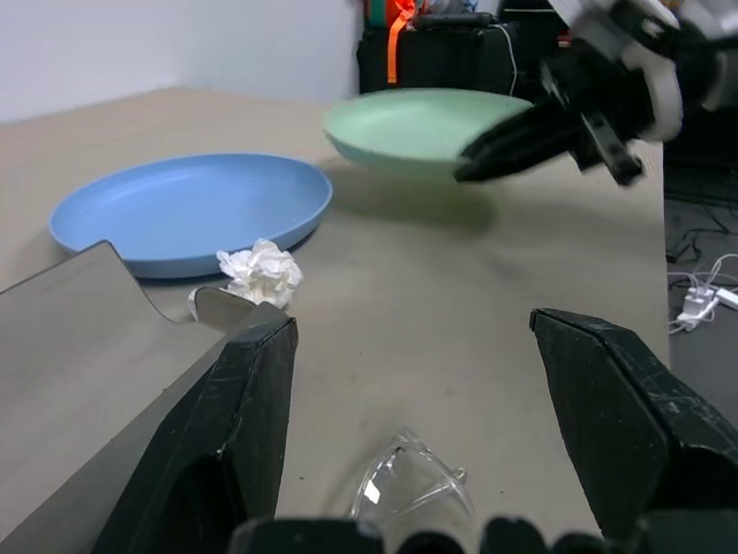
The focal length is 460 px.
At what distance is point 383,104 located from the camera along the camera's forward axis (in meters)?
0.439

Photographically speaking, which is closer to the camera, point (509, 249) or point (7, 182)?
point (509, 249)

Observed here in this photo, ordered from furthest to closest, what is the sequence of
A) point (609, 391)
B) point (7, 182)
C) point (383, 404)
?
point (7, 182)
point (383, 404)
point (609, 391)

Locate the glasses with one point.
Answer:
(411, 493)

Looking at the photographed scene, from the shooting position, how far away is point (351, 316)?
0.246 metres

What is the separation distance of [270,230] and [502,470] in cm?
22.1

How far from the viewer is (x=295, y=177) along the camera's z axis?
383 mm

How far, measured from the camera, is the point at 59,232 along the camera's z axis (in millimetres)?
281

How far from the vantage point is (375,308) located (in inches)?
9.91

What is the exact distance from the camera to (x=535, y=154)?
0.278 metres

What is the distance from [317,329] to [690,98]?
23.4 centimetres

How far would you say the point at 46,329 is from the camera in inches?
7.87

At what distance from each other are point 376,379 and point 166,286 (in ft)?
0.476

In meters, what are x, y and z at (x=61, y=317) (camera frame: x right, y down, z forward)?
(-0.140, 0.016, 0.205)

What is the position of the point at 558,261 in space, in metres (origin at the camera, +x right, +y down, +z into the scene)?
(0.121, -0.014, 0.290)

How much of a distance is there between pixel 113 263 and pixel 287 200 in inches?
6.32

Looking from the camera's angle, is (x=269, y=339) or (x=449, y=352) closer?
(x=269, y=339)

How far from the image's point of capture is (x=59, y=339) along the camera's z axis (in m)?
0.205
